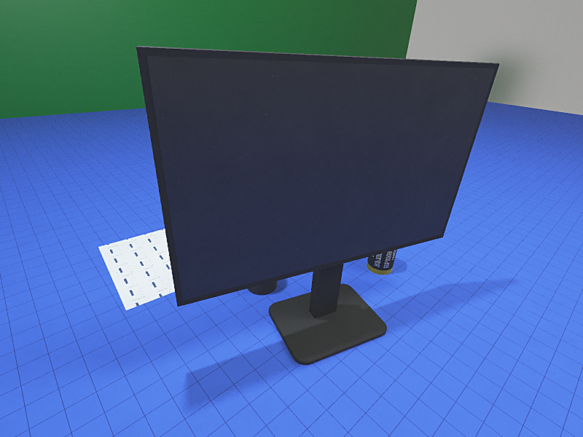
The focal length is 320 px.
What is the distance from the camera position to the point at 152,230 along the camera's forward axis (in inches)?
38.84

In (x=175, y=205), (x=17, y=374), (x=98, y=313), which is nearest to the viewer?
(x=175, y=205)

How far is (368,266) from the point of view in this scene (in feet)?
2.849

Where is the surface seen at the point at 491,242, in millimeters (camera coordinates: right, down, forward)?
(646, 76, 1031)

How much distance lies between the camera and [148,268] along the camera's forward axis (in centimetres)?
82.4

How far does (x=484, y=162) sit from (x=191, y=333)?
181.2cm

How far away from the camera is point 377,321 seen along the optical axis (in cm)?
69.0

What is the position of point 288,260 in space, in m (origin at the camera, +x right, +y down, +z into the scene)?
(-0.006, 0.074, 0.563)

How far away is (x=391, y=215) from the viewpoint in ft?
2.060

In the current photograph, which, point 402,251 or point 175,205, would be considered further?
point 402,251

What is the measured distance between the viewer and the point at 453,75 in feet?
1.753

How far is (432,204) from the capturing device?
0.668 meters

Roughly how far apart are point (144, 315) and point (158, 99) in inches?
19.61

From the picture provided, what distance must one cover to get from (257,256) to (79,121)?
7.304ft

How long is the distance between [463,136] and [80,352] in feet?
2.734

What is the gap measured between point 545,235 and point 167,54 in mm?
1266

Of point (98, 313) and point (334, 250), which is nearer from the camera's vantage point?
point (334, 250)

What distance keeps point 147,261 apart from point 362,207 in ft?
1.946

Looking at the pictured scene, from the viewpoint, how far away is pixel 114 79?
2.448 meters

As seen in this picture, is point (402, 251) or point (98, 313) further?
point (402, 251)

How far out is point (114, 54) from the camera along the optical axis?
239.1 cm

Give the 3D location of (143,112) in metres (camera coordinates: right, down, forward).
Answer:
(-1.162, -0.835, 2.514)

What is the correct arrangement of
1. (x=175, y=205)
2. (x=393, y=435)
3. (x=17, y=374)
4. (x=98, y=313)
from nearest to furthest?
(x=175, y=205) → (x=393, y=435) → (x=17, y=374) → (x=98, y=313)
